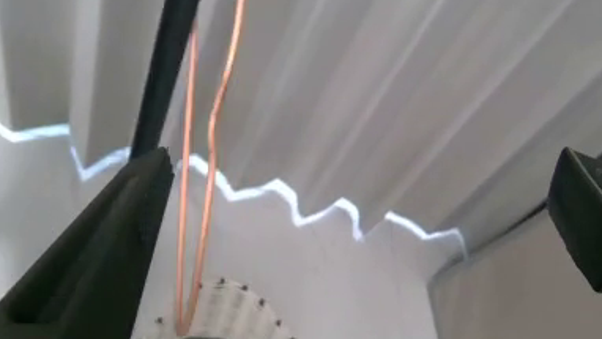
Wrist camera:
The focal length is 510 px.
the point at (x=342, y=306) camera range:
131.6 centimeters
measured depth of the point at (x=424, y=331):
136.8 centimeters
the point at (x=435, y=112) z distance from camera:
116.0 centimeters
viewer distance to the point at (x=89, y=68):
111.5 centimeters
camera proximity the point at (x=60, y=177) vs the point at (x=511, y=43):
the point at (x=511, y=43)
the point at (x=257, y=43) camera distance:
105.0 centimeters
